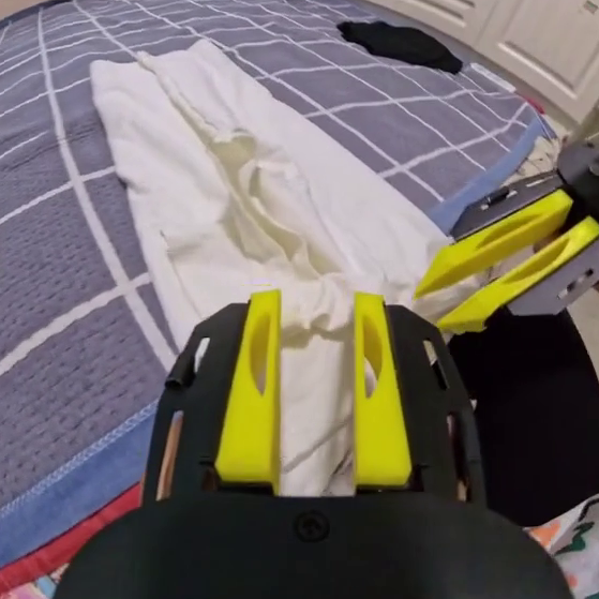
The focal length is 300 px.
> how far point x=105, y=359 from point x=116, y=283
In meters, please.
0.074 m
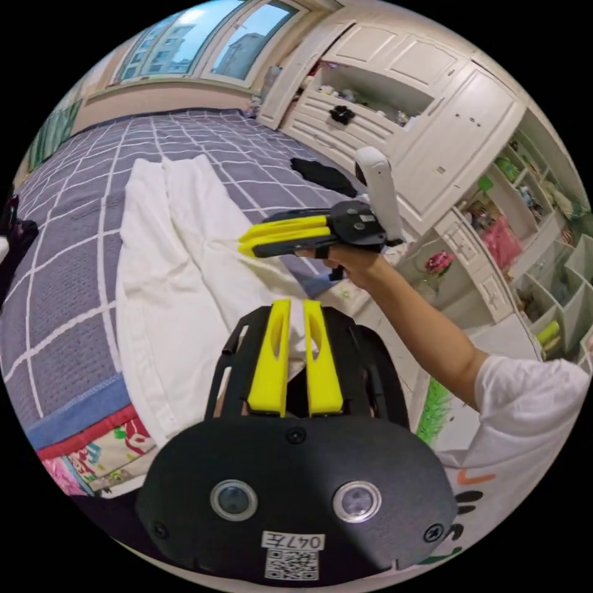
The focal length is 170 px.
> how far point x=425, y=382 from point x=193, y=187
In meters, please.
1.878 m
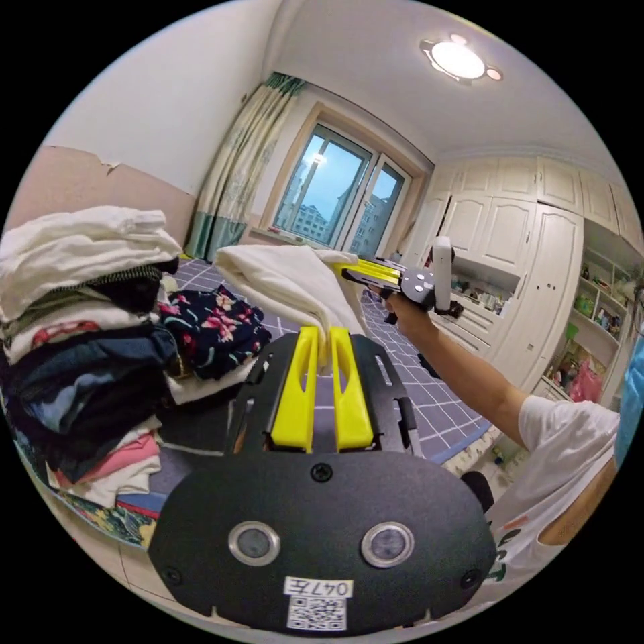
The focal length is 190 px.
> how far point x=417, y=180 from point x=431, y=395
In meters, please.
3.292 m
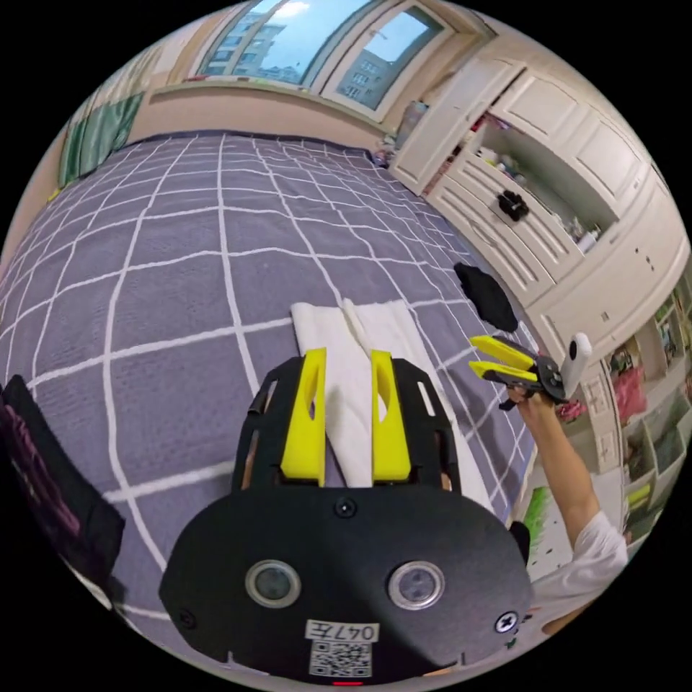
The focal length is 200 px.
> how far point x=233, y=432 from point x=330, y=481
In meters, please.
0.145 m
